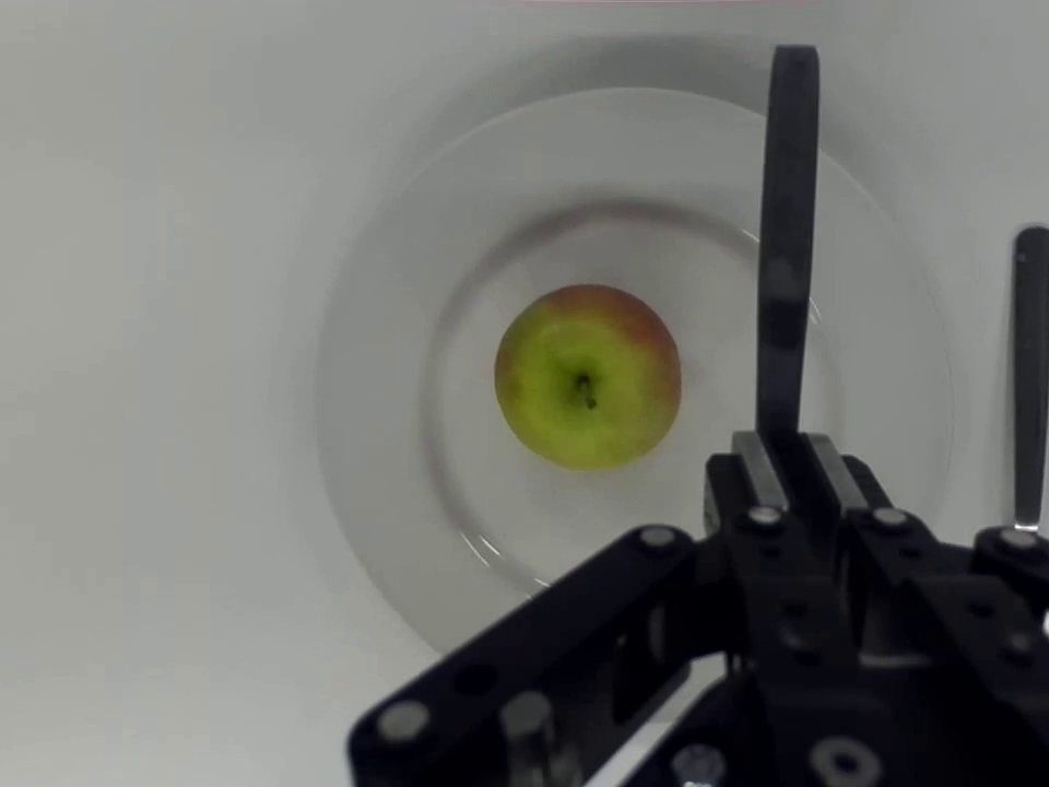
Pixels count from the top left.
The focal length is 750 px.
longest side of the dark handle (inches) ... 3.3
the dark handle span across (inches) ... 0.5
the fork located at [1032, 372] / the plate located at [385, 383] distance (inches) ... 10.5
